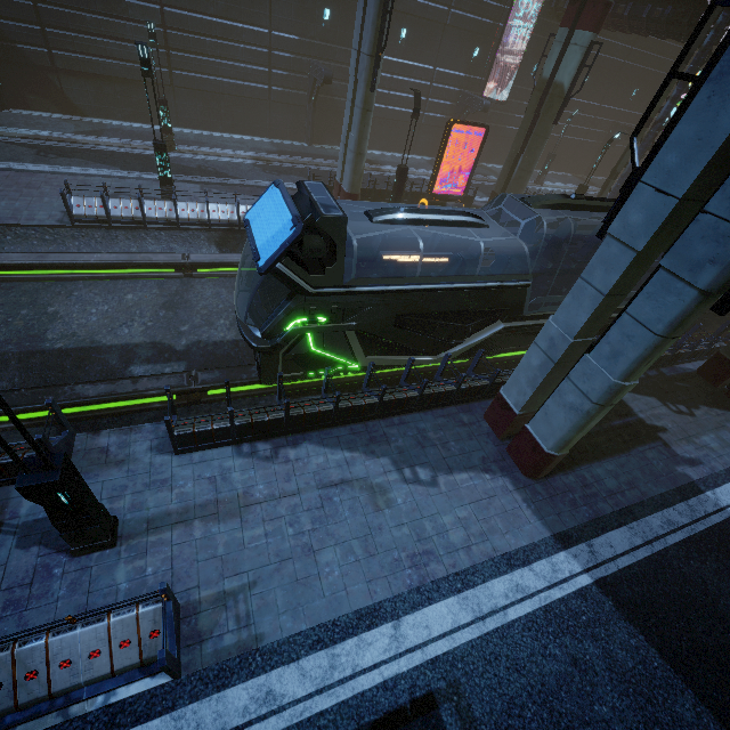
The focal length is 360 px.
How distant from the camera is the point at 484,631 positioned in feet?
22.3

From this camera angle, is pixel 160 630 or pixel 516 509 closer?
pixel 160 630

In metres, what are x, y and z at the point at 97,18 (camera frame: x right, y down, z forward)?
(-14.63, -18.94, 19.97)

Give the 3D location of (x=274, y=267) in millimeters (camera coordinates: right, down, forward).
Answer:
(-1826, -1964, 7352)

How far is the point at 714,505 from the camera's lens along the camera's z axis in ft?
32.7

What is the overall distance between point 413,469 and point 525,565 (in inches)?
120

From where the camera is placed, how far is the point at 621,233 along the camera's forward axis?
6543 millimetres

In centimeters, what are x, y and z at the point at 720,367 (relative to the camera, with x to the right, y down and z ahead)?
(1337, 11, 1373)

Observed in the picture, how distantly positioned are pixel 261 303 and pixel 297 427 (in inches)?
125

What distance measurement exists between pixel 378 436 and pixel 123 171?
18809mm

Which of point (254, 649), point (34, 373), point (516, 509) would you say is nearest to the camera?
point (254, 649)

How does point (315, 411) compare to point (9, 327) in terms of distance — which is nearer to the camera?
point (315, 411)

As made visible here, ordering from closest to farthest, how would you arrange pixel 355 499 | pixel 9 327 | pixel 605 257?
pixel 605 257 < pixel 355 499 < pixel 9 327

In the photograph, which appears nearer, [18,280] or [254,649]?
[254,649]

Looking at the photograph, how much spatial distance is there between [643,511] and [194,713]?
416 inches

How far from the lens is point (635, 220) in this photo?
248 inches

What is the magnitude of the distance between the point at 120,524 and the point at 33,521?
1456 millimetres

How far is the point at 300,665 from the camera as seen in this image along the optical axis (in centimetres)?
595

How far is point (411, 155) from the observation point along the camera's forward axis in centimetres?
3091

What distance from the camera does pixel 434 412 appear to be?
10477 mm

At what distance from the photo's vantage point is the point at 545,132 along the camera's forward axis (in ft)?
65.4

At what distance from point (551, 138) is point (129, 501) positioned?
140ft

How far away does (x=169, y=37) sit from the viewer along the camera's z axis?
21359 mm
